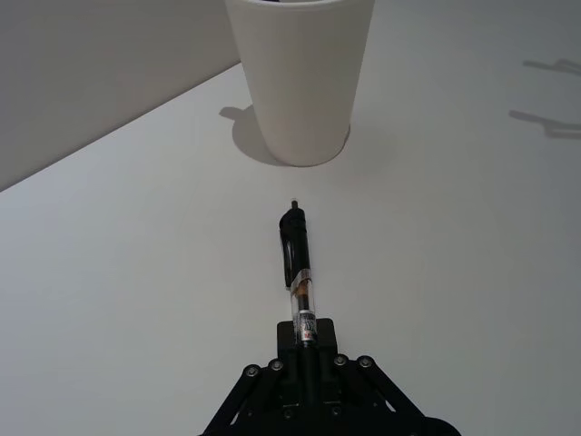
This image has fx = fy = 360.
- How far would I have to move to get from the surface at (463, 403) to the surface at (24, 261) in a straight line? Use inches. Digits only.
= 10
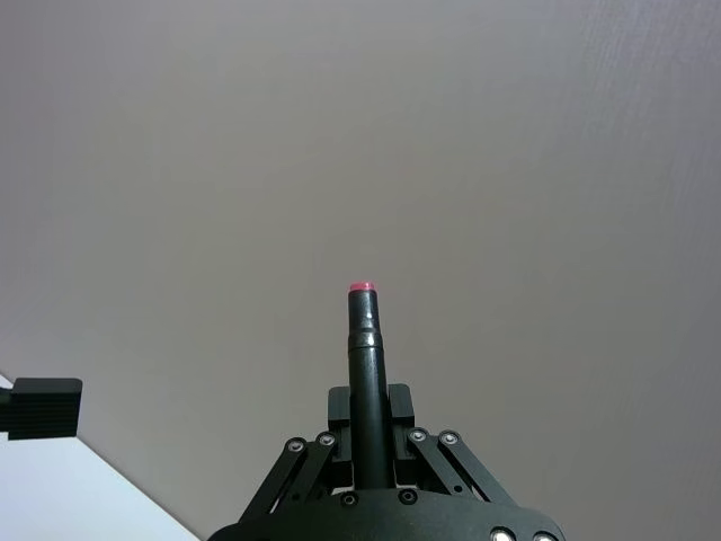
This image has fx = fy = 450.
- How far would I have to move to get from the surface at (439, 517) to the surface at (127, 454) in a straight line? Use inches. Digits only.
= 16
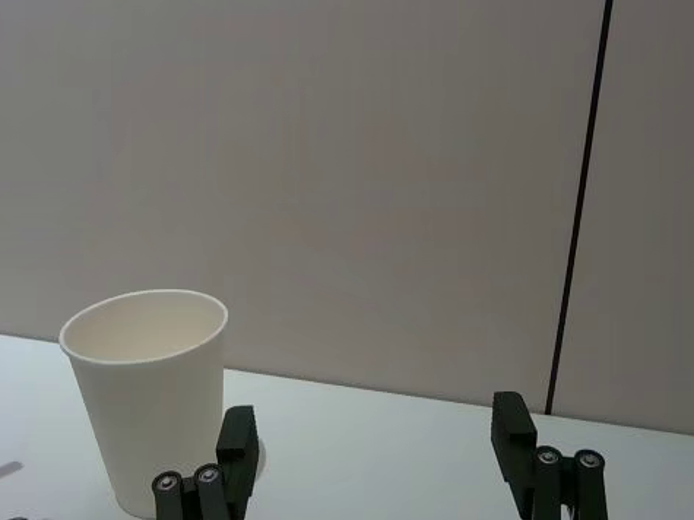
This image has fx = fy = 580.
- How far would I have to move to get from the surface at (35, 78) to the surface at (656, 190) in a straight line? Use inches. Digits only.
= 18
